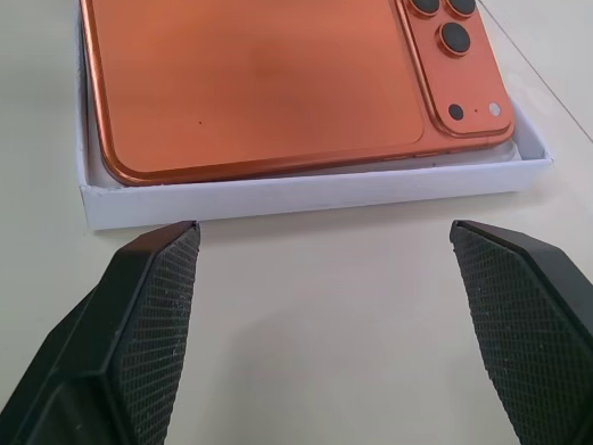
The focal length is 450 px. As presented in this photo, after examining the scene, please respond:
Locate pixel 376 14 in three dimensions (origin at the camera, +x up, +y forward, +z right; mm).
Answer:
(89, 188, 34)

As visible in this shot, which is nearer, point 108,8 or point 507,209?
point 108,8

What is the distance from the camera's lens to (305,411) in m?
0.118

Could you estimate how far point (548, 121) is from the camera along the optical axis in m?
0.239

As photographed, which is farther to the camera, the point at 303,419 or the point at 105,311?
the point at 303,419

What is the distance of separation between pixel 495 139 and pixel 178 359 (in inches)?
6.48

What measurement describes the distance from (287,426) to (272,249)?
56mm

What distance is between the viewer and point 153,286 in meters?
0.070

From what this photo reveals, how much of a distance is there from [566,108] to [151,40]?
0.736 ft

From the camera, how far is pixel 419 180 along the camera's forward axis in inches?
6.72

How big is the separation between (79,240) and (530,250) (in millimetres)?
122

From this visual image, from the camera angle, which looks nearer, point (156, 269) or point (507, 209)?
point (156, 269)

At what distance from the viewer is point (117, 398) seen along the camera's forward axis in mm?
59

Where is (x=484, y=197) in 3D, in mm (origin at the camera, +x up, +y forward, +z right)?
(11, 197, 82)

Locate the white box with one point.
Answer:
[304, 191]

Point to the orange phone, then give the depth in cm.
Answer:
(270, 71), 15.7 cm

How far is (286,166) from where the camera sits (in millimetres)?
148

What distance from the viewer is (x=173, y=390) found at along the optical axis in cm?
8.1

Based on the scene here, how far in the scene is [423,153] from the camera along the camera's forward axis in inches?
6.95
